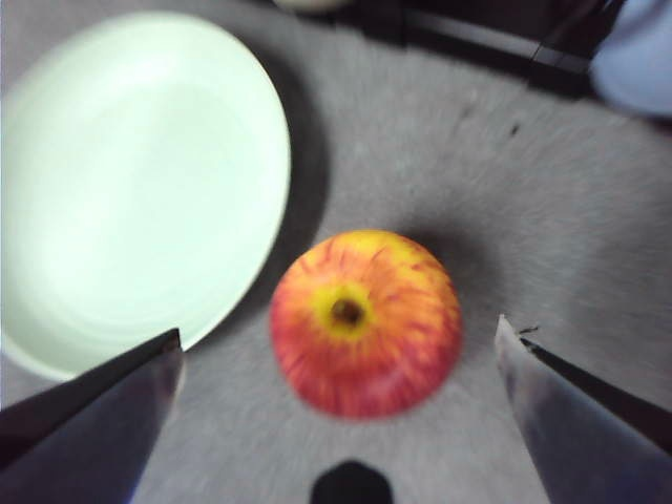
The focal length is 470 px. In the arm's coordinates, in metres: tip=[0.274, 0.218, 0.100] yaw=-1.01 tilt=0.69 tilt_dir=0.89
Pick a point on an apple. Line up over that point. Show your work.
Apple: at (365, 320)
Where the gripper would land: (364, 349)
Offset right in the image ≈ 0.001 m
Offset up in the image ≈ 0.010 m
Image right, in the arm's axes = (cos(yaw), sin(yaw)) = (cos(-1.01), sin(-1.01)) = (0.532, -0.847)
Image up, in the arm's axes = (-sin(yaw), cos(yaw)) = (0.847, 0.532)
Move = offset right × image right + offset up × image up = 0.001 × (0.532, -0.847) + 0.010 × (0.847, 0.532) = (0.009, 0.004) m
New position = tip + move = (0.274, 0.218) + (0.009, 0.004) = (0.283, 0.222) m
Length of the move = √(0.009² + 0.004²) = 0.010 m
Lined up before the move (within 0.02 m)? 0.010 < 0.02, so yes
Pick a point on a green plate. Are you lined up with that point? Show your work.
Green plate: at (126, 179)
Where the gripper would land: (364, 349)
Offset right in the image ≈ -0.149 m
Offset up in the image ≈ 0.101 m
Image right, in the arm's axes = (cos(yaw), sin(yaw)) = (cos(-1.01), sin(-1.01)) = (0.532, -0.847)
Image up, in the arm's axes = (-sin(yaw), cos(yaw)) = (0.847, 0.532)
Move = offset right × image right + offset up × image up = -0.149 × (0.532, -0.847) + 0.101 × (0.847, 0.532) = (0.006, 0.180) m
New position = tip + move = (0.274, 0.218) + (0.006, 0.180) = (0.280, 0.398) m
Length of the move = √(0.006² + 0.180²) = 0.180 m
Lined up (within 0.02 m)? 0.180 ≥ 0.02, so no
